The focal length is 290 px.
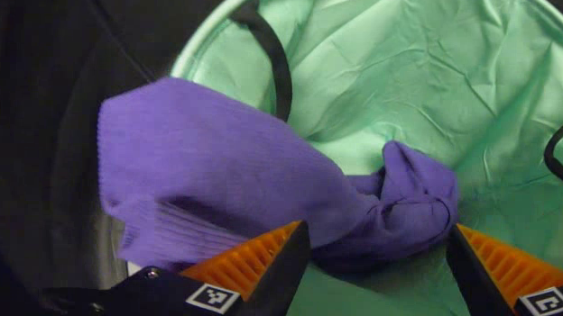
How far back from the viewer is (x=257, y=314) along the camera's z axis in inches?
3.36

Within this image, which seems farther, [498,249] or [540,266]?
[498,249]

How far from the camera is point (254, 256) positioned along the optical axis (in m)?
0.122

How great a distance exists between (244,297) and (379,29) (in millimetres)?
321

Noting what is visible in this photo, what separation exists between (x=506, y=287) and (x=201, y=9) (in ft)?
2.974

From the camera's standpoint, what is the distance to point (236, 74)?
23.9cm

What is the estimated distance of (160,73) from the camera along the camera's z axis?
806 mm

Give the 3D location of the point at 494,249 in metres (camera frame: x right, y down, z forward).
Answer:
(0.087, 0.052, 0.096)

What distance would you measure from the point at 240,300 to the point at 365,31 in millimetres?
316

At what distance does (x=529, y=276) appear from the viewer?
0.070 metres

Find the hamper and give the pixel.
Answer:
(440, 45)

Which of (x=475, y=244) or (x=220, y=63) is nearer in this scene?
(x=475, y=244)

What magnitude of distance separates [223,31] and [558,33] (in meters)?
0.309

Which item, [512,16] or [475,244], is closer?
[475,244]

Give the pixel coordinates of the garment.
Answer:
(233, 171)

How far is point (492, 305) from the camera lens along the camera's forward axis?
6.8cm

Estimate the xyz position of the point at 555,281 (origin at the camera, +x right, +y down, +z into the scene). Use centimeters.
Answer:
(8.9, 6.0, 6.0)

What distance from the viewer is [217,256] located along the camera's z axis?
120 mm

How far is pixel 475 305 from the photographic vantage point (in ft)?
0.270
